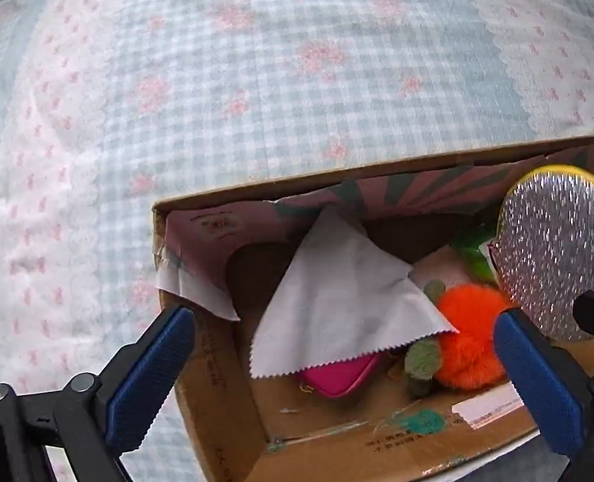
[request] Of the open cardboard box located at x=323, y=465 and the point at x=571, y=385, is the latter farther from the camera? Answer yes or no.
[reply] no
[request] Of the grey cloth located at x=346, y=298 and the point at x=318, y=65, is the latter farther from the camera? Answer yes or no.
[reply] yes
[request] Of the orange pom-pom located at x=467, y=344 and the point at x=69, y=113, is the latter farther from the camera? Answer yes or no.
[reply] yes
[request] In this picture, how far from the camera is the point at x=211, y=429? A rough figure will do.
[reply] approximately 17 centimeters
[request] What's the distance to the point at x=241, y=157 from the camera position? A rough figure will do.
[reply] approximately 29 centimeters
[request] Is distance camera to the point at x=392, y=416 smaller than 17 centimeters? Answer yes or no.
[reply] no
